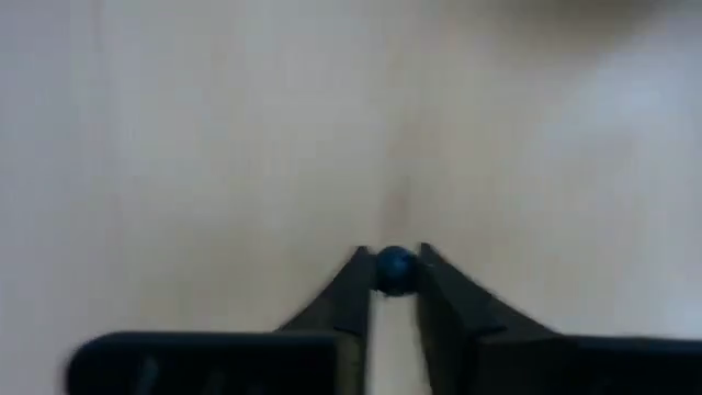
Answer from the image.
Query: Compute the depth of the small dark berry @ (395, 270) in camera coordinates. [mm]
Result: 97 mm.
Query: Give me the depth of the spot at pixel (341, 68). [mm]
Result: 131 mm.
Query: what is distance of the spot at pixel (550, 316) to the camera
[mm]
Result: 143 mm.
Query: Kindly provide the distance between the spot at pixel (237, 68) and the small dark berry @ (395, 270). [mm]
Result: 90 mm.
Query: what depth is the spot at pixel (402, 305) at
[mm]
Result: 136 mm.
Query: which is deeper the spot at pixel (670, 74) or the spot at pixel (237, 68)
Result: The spot at pixel (670, 74).
